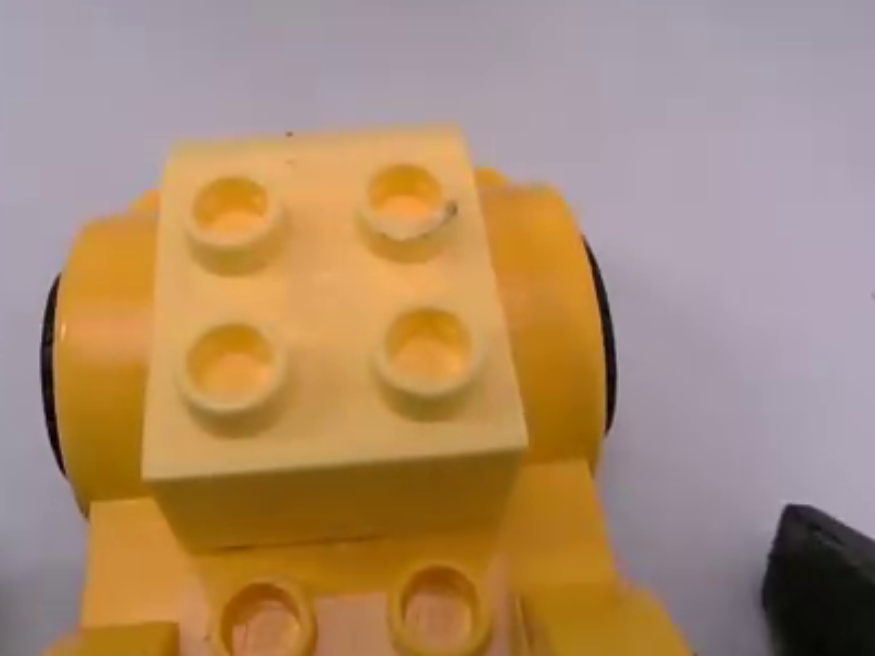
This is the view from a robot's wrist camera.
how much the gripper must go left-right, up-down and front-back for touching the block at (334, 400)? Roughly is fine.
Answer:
That's 3 mm to the left, 29 mm up and 10 mm back.
